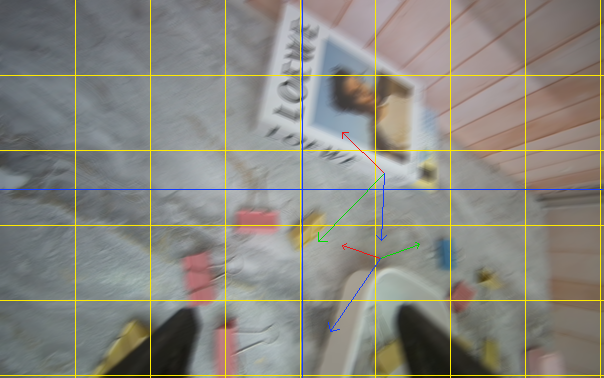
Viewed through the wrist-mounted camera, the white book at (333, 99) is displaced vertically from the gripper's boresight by six centimetres up.
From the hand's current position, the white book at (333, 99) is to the right.
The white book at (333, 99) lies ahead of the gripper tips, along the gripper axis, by twenty-six centimetres.
